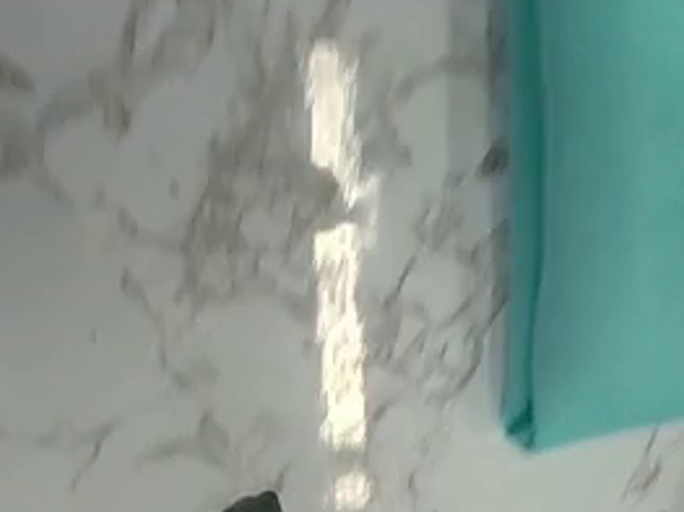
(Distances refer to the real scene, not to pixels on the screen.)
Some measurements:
Pixel (360, 45) and pixel (589, 172): distance? No need to be exact. Don't use digits. -> five centimetres
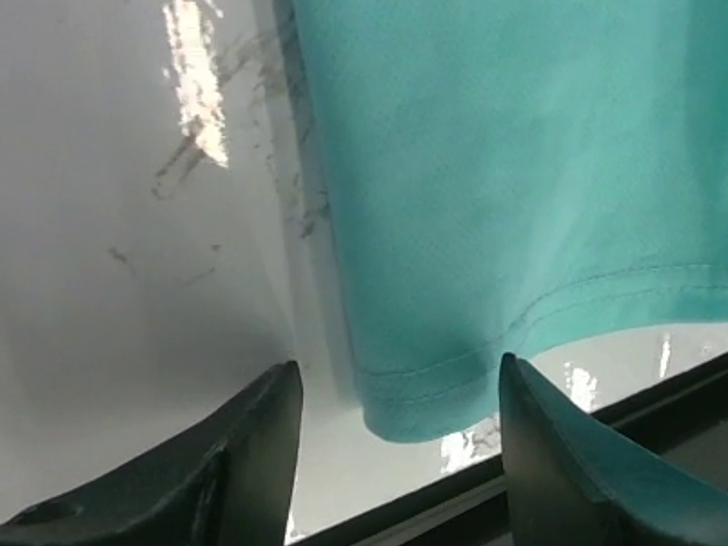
Pixel (492, 26) and pixel (31, 180): distance? No need to be exact. Don't use digits. -> nine centimetres
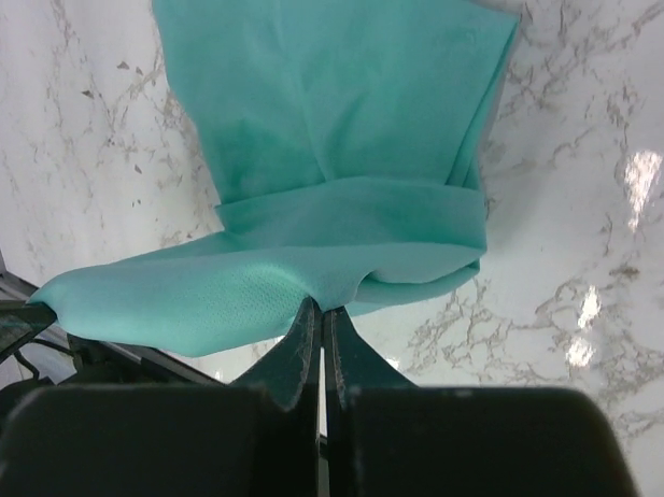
Pixel (615, 402) and pixel (142, 487): distance? No need to be exact. Don't use digits. -> thirty centimetres
